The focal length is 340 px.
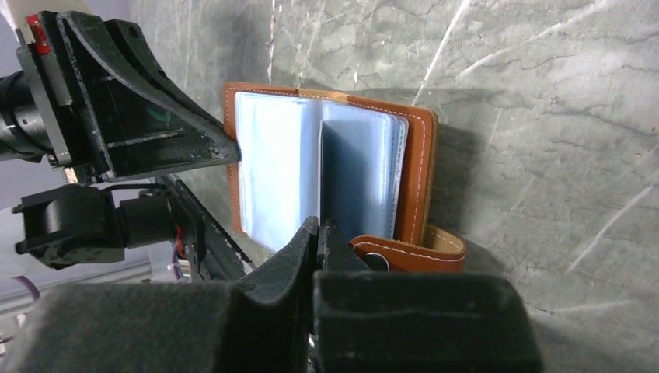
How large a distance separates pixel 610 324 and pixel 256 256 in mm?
237

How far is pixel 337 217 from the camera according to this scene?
16.1cm

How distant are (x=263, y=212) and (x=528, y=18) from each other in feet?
0.536

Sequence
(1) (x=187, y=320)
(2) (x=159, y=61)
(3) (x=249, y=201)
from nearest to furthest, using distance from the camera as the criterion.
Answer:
(1) (x=187, y=320), (3) (x=249, y=201), (2) (x=159, y=61)

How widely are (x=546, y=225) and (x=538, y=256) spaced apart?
1.0cm

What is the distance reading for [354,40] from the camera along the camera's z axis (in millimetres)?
157

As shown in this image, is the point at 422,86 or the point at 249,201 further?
the point at 249,201

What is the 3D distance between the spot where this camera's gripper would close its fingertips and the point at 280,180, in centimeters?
5.1

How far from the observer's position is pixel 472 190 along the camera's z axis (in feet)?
0.396

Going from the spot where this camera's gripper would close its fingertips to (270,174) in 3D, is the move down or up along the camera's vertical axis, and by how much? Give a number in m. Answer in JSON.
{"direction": "up", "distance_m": 0.025}

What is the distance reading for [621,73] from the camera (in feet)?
0.278

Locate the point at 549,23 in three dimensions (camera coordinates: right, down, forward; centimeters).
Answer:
(6.1, -4.6, 9.5)

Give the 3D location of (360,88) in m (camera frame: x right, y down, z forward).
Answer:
(0.012, -0.045, 0.159)

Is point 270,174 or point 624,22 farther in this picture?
point 270,174

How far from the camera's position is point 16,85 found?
21.2cm

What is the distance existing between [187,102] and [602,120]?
21.7 cm

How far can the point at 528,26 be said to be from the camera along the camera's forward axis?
0.100 meters

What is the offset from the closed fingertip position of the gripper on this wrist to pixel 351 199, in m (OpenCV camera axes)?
(0.013, -0.012, 0.002)

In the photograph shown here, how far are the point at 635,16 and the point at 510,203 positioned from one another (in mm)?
58

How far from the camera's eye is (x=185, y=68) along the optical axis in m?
0.366

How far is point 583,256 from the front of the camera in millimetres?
96

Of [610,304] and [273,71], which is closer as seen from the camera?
[610,304]

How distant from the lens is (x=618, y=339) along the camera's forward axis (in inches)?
3.64

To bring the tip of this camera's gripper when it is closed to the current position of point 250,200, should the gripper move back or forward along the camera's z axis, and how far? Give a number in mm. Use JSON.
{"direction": "forward", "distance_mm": 67}

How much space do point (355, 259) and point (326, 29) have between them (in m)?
0.127

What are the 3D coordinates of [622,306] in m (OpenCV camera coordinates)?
(0.078, 0.033, 0.091)

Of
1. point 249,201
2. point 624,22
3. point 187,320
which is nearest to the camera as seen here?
point 187,320
